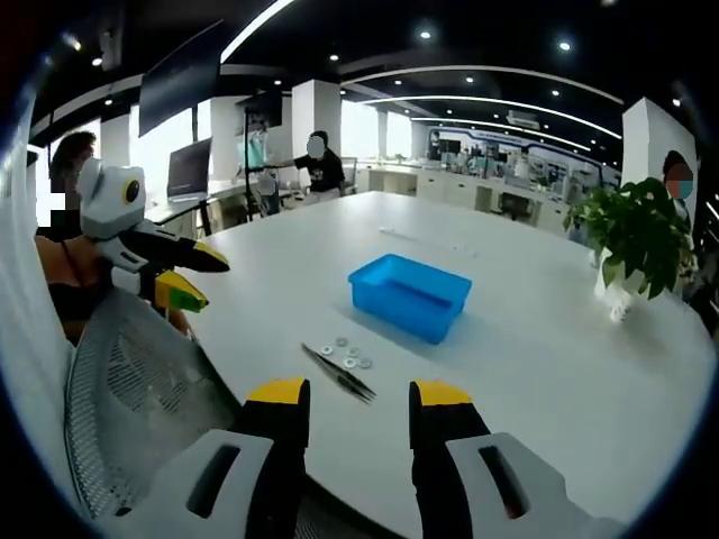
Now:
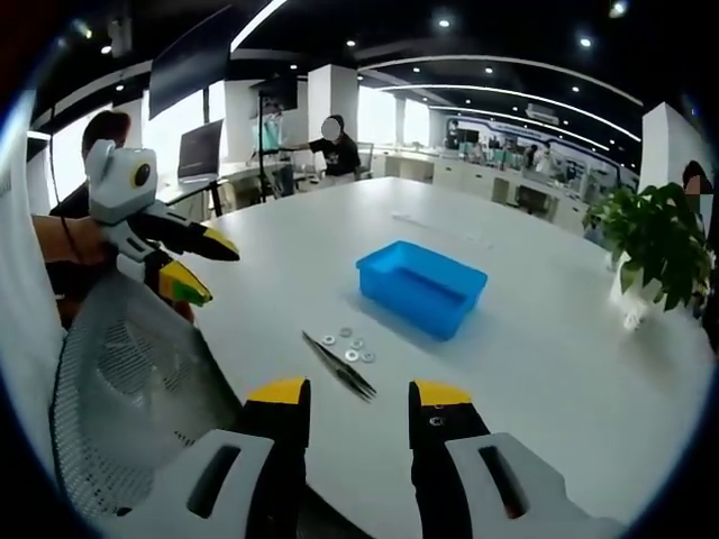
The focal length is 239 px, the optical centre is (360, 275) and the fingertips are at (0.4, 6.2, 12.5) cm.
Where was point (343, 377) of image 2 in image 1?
[343, 383]
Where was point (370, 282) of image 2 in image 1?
[362, 294]
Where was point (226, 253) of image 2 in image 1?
[217, 264]
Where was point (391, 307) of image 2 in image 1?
[383, 316]
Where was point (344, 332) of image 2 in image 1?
[340, 342]
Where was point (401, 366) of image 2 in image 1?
[397, 370]
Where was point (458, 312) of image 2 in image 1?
[447, 318]
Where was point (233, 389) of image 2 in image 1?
[234, 394]
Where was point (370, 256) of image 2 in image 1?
[360, 270]
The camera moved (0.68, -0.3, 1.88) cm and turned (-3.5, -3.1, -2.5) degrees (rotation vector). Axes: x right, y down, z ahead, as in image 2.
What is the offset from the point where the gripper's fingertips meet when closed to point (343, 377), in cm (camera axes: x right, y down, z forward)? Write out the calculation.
Same point in image 1: (343, 383)
Lens distortion: too large to triangulate
Estimated depth ≈ 24.0 cm
Right of the camera ≈ -1.9 cm
Down from the camera ≈ 11.0 cm
Offset = (right, down, depth) - fingertips = (-1.9, 11.0, 24.0) - (0.4, 6.2, 12.5) = (-2.3, 4.8, 11.5) cm
Between the fingers? no
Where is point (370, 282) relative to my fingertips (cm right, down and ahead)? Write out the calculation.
Same point in image 1: (362, 294)
Lens distortion: small
With the camera's turn undone = (362, 294) rotated by (3.5, 3.1, 2.5) degrees = (374, 280)
Shift in x = 374 - 370 = 4 px, too small to triangulate
Estimated depth ≈ 33.8 cm
Right of the camera = (x - centre x) * depth / focal length = (370 - 360) * 33.8 / 239 = 1.4 cm
Down from the camera = (y - centre y) * depth / focal length = (282 - 275) * 33.8 / 239 = 1.0 cm
Offset = (right, down, depth) - fingertips = (1.4, 1.0, 33.8) - (0.4, 6.2, 12.5) = (1.0, -5.2, 21.3) cm
Between the fingers? no
